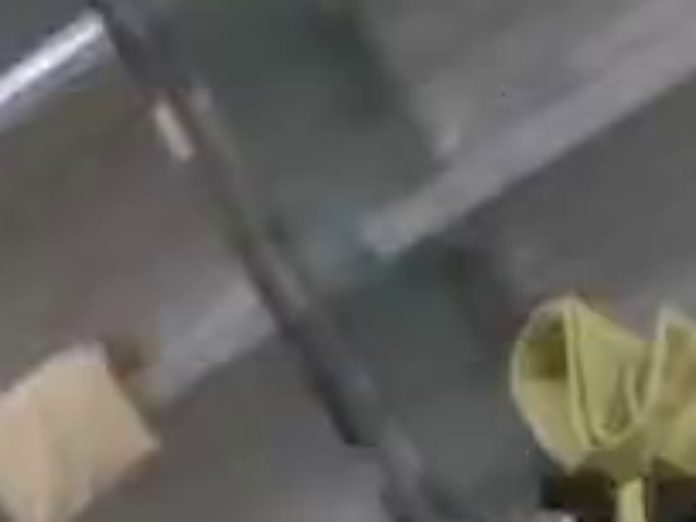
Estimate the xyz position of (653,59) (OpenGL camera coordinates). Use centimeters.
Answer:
(28.0, 18.4, -99.5)

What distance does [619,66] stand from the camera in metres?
1.01

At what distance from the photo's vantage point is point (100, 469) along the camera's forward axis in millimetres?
1279

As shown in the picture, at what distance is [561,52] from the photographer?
1.39 metres

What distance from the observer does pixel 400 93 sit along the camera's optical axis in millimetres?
1446

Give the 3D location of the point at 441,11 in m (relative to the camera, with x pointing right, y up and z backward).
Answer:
(0.124, 0.321, -1.440)

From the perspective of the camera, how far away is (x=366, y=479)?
5.061 ft

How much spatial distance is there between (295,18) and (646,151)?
0.46 metres

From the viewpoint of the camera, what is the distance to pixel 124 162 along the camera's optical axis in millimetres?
1604

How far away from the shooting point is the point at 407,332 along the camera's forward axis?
1361 mm

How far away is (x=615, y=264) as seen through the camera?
1388 mm

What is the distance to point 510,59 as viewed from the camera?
141.8 centimetres

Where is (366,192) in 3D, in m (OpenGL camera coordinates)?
(0.028, 0.082, -1.361)
